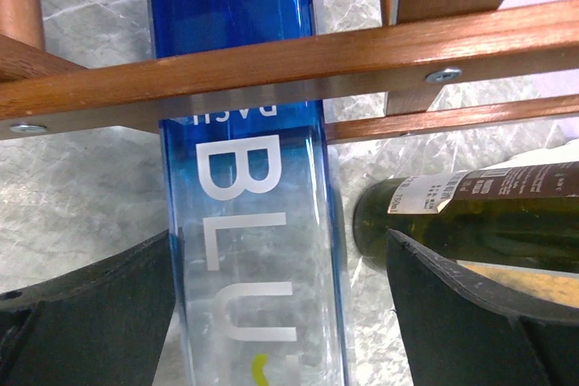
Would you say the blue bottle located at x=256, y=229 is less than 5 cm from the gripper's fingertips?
Yes
